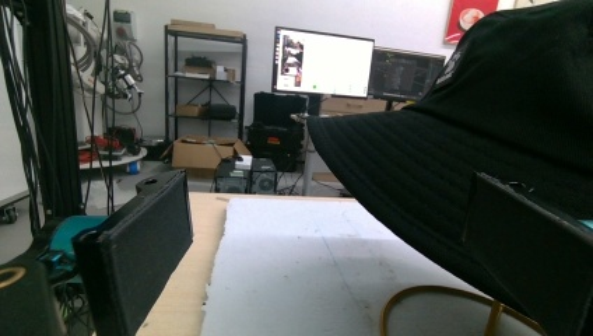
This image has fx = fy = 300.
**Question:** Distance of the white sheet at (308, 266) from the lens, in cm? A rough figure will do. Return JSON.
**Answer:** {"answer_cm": 34}

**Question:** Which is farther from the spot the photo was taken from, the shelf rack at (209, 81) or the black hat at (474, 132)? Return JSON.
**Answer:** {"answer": "shelf rack"}

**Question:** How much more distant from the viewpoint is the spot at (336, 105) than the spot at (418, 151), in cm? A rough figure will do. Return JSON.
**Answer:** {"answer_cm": 255}

